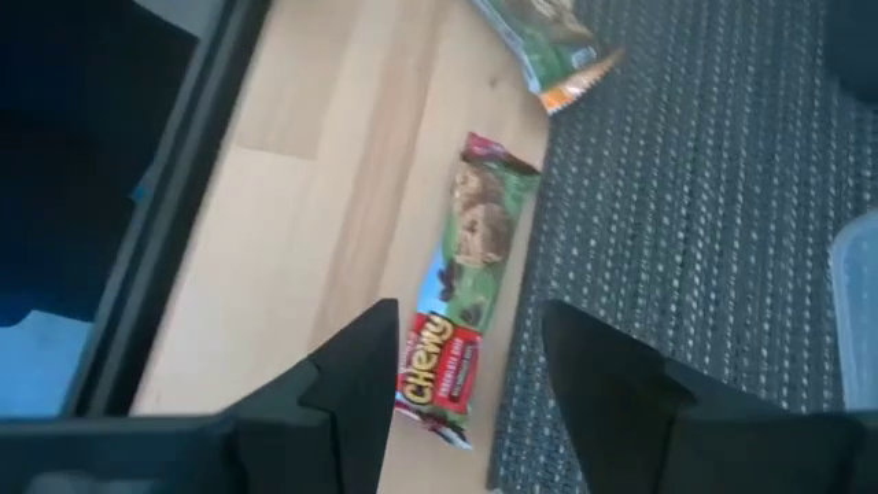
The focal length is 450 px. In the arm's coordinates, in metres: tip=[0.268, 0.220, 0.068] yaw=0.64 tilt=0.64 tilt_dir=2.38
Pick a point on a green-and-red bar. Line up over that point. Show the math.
Green-and-red bar: pixel (467, 287)
Where the gripper would land: (488, 338)
Offset right in the image ~ -0.008 m
Offset up in the image ~ 0.018 m
Image right, in the arm's axes = (cos(yaw), sin(yaw)) = (cos(0.64), sin(0.64)) = (0.802, 0.597)
Image up, in the arm's axes = (-sin(yaw), cos(yaw)) = (-0.597, 0.802)
Move = offset right * image right + offset up * image up = -0.008 * (0.802, 0.597) + 0.018 * (-0.597, 0.802) = (-0.017, 0.010) m
Target = tip + move = (0.268, 0.220) + (-0.017, 0.010) = (0.251, 0.230) m
Distance to move = sqrt((-0.017)**2 + 0.010**2) = 0.01972 m
Already lined up (within 0.02 m)? 0.01972 < 0.02, so yes
